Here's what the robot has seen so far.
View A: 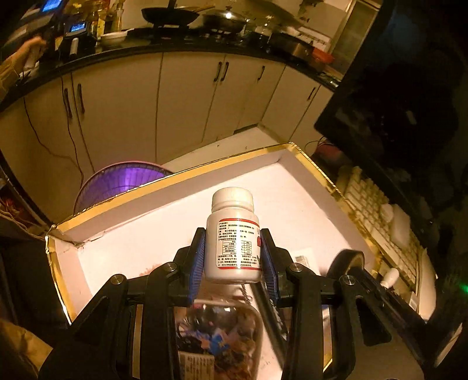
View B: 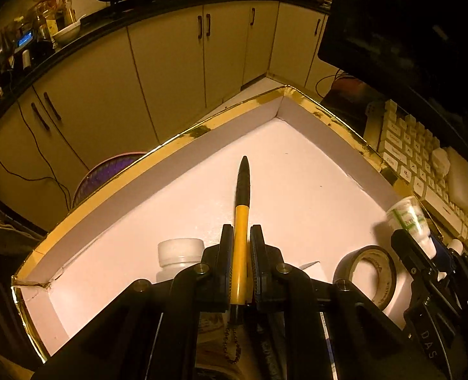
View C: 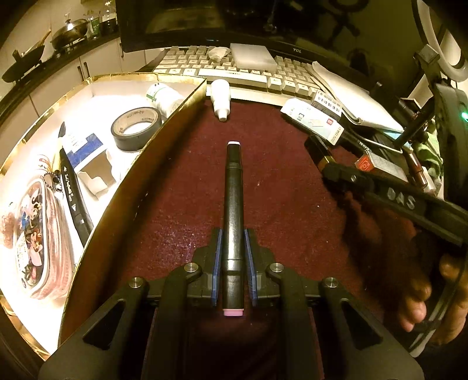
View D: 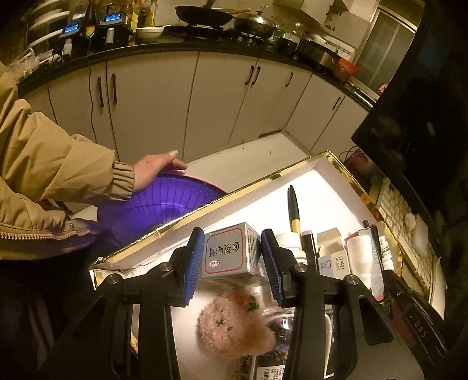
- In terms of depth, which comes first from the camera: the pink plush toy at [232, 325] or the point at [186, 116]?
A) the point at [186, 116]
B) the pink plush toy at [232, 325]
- B)
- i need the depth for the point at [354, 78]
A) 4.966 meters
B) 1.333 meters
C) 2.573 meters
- B)
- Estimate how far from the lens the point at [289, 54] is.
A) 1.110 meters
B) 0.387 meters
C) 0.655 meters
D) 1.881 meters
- A)
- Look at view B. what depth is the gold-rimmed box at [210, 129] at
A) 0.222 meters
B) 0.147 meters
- B)
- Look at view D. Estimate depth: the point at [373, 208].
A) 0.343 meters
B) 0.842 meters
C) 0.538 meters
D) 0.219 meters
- D)
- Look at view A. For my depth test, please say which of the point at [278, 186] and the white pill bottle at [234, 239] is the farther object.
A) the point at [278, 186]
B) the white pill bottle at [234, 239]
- A)
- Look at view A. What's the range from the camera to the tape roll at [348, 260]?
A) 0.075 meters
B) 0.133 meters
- B)
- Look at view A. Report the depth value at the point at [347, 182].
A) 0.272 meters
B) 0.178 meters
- A)
